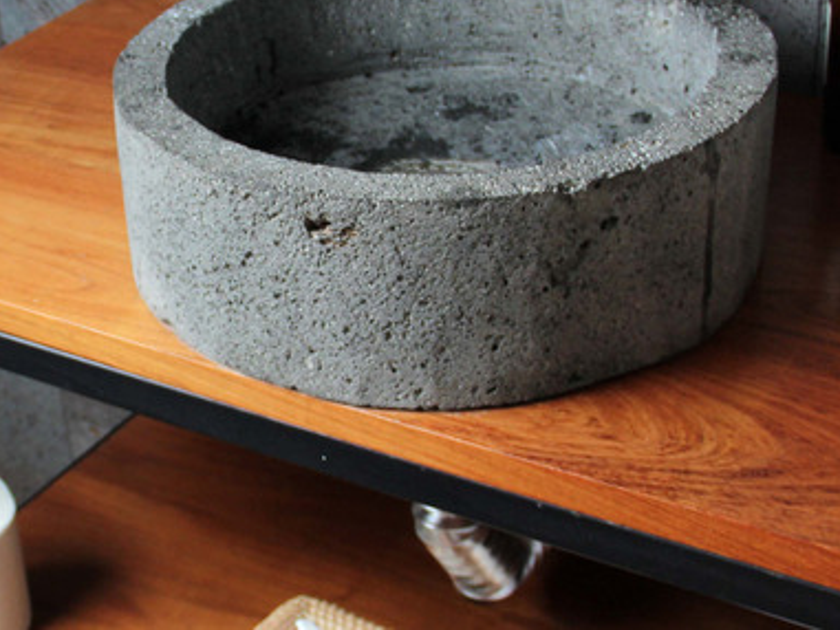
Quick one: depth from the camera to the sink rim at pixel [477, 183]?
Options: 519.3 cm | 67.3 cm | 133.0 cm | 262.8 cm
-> 133.0 cm
